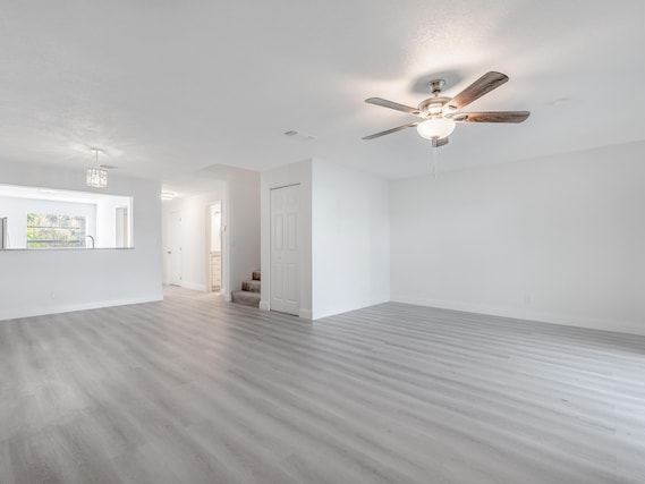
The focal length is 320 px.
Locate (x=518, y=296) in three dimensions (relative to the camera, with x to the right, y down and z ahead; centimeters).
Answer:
(320, 89, 530)

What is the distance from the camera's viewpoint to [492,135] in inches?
158

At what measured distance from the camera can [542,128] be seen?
12.6 ft

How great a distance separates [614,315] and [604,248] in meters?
0.93

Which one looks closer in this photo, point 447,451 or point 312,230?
point 447,451

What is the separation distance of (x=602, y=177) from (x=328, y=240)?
405cm

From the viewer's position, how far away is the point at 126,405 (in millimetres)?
2349

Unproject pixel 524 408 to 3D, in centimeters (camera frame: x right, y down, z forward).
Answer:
(145, 120, 234)

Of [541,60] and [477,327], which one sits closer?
[541,60]

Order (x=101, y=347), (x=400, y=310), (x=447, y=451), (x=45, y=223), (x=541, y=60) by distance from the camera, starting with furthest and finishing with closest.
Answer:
(x=45, y=223) > (x=400, y=310) > (x=101, y=347) > (x=541, y=60) > (x=447, y=451)

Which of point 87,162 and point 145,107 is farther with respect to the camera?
point 87,162

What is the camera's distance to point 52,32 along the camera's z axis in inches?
78.3

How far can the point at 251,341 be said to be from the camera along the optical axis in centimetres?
392

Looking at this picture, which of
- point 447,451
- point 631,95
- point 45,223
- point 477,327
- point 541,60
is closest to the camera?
point 447,451

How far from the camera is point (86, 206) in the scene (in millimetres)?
9176

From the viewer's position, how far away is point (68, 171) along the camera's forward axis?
569 centimetres

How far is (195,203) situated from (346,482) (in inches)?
327

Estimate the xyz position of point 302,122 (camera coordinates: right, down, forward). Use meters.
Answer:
(-0.23, -1.33, 3.57)

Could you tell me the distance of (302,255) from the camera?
5233mm

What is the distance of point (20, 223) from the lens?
844 centimetres

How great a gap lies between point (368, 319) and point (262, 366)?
2.40m

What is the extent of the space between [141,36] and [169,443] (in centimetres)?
255

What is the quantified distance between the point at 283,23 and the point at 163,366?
3.08 metres
